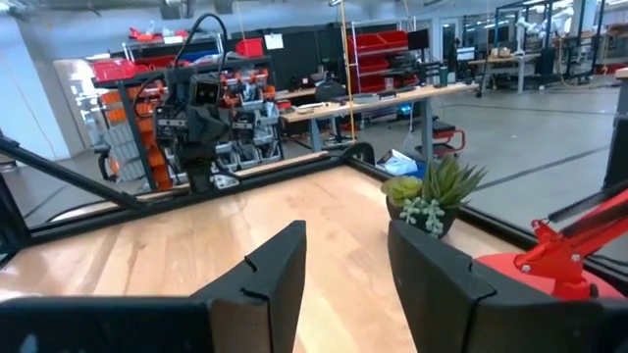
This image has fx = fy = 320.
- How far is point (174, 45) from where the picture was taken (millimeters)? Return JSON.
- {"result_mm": 3657}
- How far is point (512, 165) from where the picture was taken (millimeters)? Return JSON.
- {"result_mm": 2777}
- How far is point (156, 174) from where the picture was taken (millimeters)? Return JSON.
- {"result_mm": 2452}
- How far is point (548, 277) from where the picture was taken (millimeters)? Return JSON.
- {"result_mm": 276}
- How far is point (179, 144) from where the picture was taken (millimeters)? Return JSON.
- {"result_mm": 666}
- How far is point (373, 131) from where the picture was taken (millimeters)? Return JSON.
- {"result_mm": 4331}
